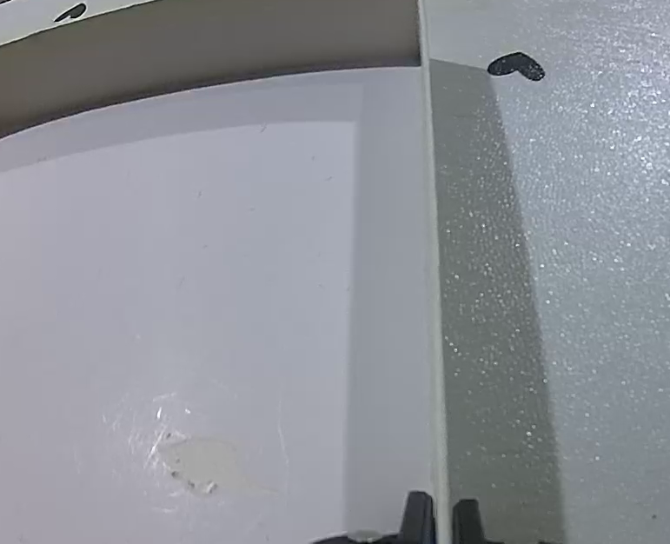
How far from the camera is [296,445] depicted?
0.186 metres

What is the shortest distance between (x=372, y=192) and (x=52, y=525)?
0.547ft

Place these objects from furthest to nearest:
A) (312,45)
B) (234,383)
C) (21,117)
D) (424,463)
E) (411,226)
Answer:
(21,117) > (312,45) > (411,226) > (234,383) > (424,463)

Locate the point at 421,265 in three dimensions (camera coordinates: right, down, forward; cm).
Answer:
(3.0, -0.2, 22.2)

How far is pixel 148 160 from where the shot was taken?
293 mm

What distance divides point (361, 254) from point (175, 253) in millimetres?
74

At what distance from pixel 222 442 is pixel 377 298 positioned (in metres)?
0.070

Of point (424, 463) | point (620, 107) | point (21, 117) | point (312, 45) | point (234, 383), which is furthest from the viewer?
point (21, 117)

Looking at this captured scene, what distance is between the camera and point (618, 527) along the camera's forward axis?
15.1cm

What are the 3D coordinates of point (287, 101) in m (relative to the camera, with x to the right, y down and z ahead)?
(-0.024, -0.082, 0.303)

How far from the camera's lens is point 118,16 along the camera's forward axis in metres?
0.309

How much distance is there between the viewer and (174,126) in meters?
0.307

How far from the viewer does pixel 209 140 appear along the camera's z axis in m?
0.293

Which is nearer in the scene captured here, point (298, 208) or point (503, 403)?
point (503, 403)

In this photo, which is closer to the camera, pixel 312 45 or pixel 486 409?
pixel 486 409

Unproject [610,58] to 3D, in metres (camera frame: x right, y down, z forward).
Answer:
(0.134, -0.112, 0.294)

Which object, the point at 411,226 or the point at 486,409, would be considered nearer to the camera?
the point at 486,409

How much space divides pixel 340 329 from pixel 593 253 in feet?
0.301

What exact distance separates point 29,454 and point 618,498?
7.48 inches

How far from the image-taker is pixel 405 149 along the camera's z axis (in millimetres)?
264

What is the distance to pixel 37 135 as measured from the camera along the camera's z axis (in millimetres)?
335

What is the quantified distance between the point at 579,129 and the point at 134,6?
227 millimetres

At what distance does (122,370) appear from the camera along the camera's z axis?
21.6cm
